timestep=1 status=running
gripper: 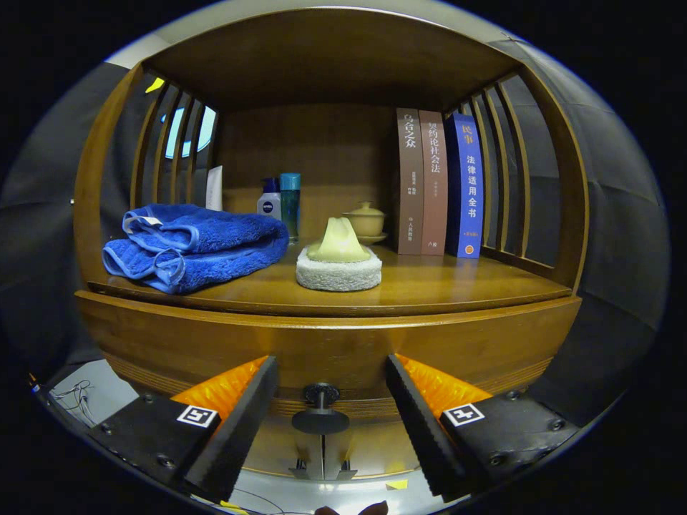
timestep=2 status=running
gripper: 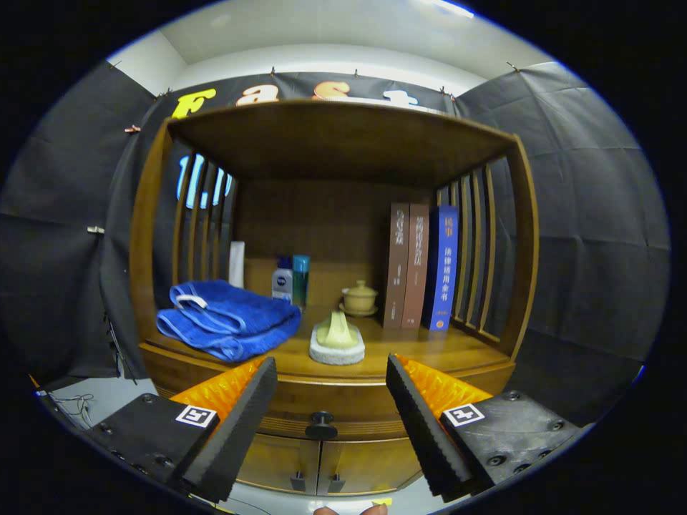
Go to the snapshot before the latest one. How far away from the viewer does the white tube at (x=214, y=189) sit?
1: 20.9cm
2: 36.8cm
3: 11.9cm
2
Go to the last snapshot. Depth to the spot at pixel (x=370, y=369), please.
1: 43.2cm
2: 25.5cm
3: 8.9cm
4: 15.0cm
2
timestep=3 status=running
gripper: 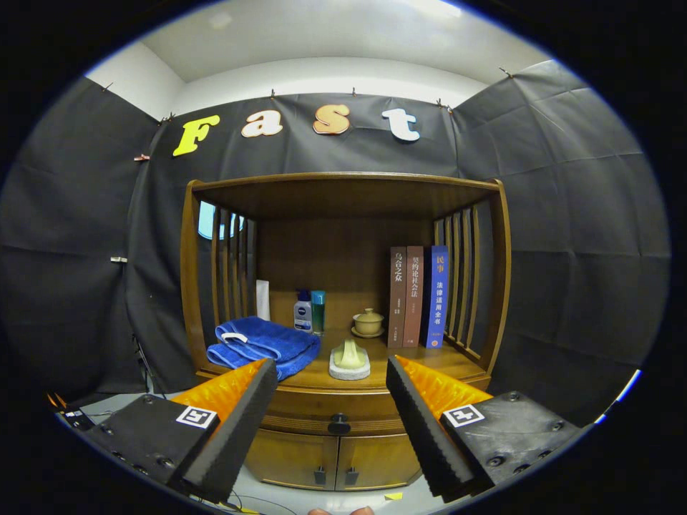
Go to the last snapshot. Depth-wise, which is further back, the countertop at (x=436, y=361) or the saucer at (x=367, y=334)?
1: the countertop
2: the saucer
2
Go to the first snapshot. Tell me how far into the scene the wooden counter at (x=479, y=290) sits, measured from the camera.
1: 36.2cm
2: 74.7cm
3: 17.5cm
3
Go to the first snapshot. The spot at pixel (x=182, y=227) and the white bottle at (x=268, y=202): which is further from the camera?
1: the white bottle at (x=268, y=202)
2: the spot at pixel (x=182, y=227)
1
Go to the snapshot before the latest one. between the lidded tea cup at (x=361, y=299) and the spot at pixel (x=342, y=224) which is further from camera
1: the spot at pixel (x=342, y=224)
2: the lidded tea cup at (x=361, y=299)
1
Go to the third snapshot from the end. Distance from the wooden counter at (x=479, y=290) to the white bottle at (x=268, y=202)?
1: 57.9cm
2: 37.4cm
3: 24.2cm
2
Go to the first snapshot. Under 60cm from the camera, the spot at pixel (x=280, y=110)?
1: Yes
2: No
1
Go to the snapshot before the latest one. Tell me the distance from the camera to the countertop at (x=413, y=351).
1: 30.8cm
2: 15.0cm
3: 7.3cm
1
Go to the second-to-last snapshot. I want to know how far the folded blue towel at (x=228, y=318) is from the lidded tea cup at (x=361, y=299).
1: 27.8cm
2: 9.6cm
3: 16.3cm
1
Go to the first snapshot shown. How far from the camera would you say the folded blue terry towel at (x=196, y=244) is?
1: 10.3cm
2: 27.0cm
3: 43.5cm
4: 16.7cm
4
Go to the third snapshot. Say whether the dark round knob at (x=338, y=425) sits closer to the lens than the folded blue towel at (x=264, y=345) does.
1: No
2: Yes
2
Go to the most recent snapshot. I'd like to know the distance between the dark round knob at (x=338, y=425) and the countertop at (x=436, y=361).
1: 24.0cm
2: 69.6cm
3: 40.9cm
1
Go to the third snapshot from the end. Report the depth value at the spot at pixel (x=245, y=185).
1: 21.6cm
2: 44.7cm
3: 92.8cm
2
